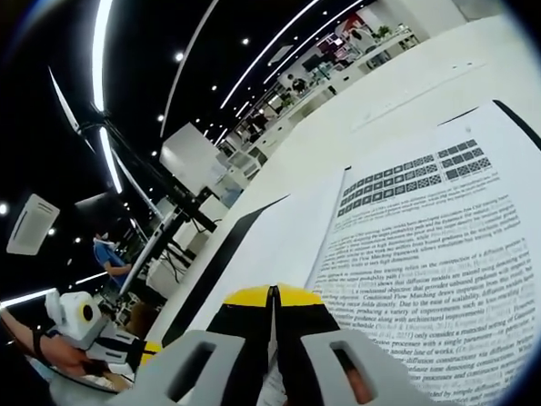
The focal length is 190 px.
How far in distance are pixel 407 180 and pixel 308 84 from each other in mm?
5809

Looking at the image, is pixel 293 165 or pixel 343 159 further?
pixel 293 165

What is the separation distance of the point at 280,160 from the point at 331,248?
0.46 meters

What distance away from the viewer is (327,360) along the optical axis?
4.3 centimetres

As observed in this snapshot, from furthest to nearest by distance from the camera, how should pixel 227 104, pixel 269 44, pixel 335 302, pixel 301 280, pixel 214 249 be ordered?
1. pixel 227 104
2. pixel 269 44
3. pixel 214 249
4. pixel 301 280
5. pixel 335 302

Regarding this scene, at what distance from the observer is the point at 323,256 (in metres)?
0.13

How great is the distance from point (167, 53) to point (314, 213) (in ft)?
11.54

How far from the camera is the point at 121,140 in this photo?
0.48 meters

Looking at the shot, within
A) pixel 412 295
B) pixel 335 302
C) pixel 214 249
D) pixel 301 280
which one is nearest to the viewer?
pixel 412 295

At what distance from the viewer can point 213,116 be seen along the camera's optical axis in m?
5.07

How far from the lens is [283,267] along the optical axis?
16.4 centimetres

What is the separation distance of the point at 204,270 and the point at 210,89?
4931 millimetres

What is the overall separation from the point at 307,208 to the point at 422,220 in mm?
134

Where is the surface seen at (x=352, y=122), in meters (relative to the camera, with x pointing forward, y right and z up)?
(0.324, 0.158, 0.156)

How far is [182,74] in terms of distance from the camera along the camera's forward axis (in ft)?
8.98

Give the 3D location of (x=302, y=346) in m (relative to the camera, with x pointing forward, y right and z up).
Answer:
(0.052, 0.011, -0.050)

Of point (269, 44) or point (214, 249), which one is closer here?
point (214, 249)

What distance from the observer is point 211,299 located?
22.9cm

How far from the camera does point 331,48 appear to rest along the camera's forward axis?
10.921 ft

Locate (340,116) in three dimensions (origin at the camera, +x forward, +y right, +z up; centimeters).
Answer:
(42.1, 17.4, 21.4)

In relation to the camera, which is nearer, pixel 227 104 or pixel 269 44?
pixel 269 44

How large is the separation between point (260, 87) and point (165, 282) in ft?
18.45

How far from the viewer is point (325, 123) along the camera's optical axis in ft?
1.59
